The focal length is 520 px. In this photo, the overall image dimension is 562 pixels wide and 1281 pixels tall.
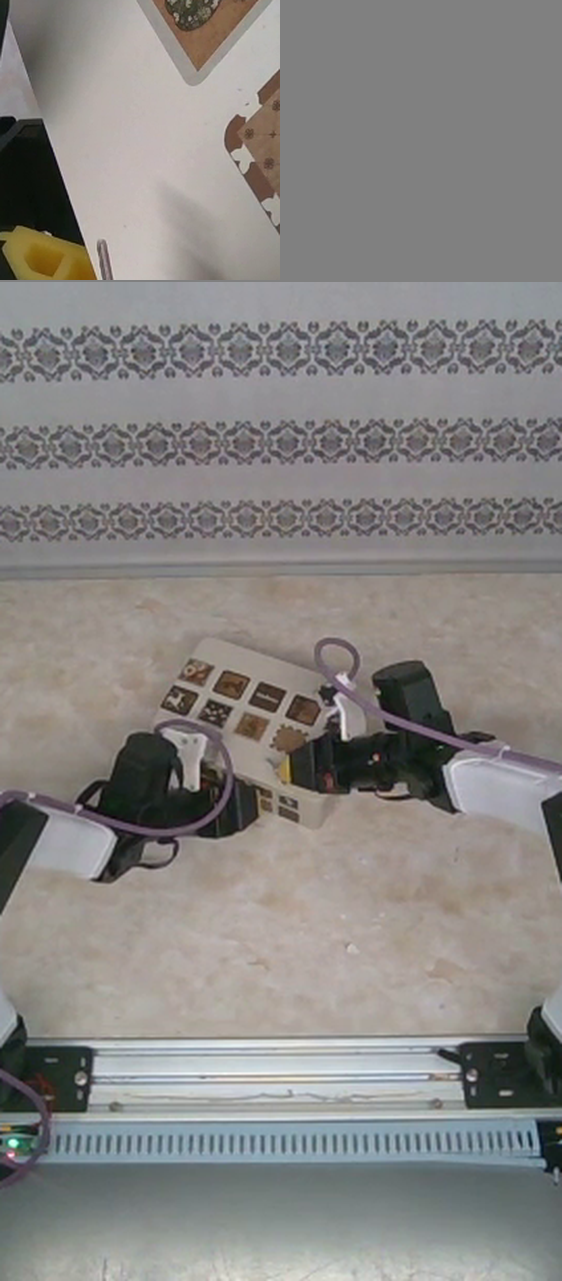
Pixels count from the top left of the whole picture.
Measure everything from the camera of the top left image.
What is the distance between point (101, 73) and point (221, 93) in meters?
0.043

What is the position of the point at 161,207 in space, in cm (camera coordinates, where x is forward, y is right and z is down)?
(11.0, 0.4, 1.4)

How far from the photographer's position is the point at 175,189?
4.23 inches

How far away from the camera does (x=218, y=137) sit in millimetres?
101

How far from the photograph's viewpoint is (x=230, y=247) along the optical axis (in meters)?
0.094

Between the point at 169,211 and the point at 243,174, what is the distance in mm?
20

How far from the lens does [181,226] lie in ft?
0.342

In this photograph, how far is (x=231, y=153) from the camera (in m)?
0.098

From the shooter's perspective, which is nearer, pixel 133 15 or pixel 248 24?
pixel 248 24

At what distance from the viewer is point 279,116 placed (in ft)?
0.299

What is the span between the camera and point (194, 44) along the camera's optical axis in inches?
4.39

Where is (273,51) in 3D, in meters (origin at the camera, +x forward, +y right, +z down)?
(0.095, 0.024, -0.016)

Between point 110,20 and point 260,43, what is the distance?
51 mm

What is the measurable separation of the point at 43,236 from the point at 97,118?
3.9 cm

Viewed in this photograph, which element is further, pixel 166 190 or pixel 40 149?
pixel 40 149

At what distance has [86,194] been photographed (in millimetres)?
133

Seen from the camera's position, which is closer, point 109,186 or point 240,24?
point 240,24
